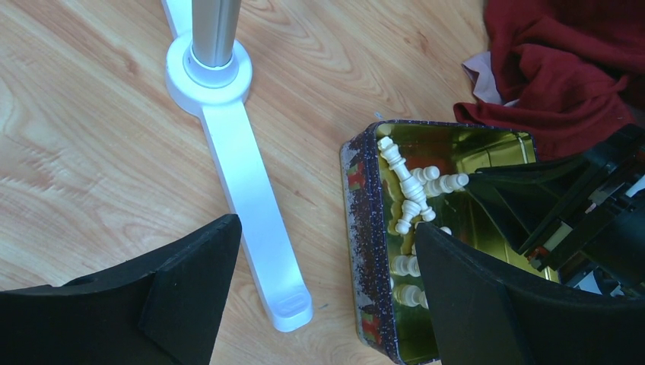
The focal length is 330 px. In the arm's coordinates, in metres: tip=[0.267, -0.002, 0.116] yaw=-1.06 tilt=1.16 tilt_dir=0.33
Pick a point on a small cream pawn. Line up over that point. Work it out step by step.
Small cream pawn: at (411, 207)
Going straight down, the gripper lands at: (279, 241)
Offset right in the picture ≈ 0.110 m
Offset up in the picture ≈ 0.033 m
Picture right, in the arm's axes = (cos(yaw), sin(yaw)) = (cos(-1.06), sin(-1.06)) = (0.489, -0.872)
Picture up, in the arm's axes = (-sin(yaw), cos(yaw)) = (0.872, 0.489)
Move = offset right × picture right + offset up × picture up = 0.110 × (0.489, -0.872) + 0.033 × (0.872, 0.489) = (0.083, -0.080) m
Target = tip + move = (0.267, -0.002) + (0.083, -0.080) = (0.350, -0.082) m
Length of the move = √(0.083² + (-0.080)²) = 0.115 m
Lined up before the move (within 0.02 m)? 0.115 ≥ 0.02, so no
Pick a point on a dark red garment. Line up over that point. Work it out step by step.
Dark red garment: at (567, 45)
Going straight down, the gripper lands at: (279, 241)
Offset right in the picture ≈ 0.253 m
Offset up in the picture ≈ 0.192 m
Picture right, in the arm's axes = (cos(yaw), sin(yaw)) = (cos(-1.06), sin(-1.06)) = (0.489, -0.872)
Picture up, in the arm's axes = (-sin(yaw), cos(yaw)) = (0.872, 0.489)
Move = offset right × picture right + offset up × picture up = 0.253 × (0.489, -0.872) + 0.192 × (0.872, 0.489) = (0.291, -0.127) m
Target = tip + move = (0.267, -0.002) + (0.291, -0.127) = (0.558, -0.129) m
Length of the move = √(0.291² + (-0.127)²) = 0.318 m
Lined up before the move (within 0.02 m)? 0.318 ≥ 0.02, so no
